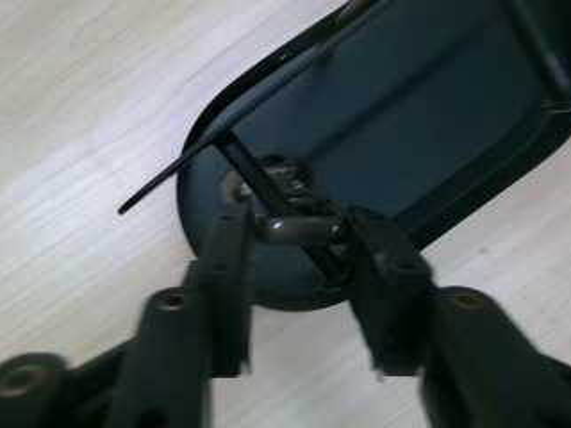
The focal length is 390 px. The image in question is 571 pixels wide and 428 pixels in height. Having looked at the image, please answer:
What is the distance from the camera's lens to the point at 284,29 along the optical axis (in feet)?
0.824

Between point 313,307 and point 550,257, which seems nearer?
point 313,307

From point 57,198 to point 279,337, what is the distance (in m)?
0.176

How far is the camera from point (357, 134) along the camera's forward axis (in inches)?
10.45

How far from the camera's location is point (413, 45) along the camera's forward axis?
0.263 meters

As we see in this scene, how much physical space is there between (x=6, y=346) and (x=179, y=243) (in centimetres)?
13.5

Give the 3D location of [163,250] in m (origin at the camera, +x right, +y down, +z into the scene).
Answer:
(-0.082, 0.025, 0.255)

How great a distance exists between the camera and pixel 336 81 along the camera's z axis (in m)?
0.258

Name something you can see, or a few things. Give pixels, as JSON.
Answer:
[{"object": "small brown metal ring", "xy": [300, 229]}]

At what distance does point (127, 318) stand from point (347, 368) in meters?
0.161

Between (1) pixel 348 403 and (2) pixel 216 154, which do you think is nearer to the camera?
(2) pixel 216 154

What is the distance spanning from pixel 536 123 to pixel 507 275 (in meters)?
0.112

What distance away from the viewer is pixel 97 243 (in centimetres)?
24.8

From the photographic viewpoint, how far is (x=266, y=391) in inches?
10.98

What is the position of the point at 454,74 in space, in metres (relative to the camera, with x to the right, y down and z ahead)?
(0.115, -0.096, 0.271)

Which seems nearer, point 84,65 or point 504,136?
point 84,65

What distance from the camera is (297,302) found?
26.9cm

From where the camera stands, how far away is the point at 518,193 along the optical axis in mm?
291
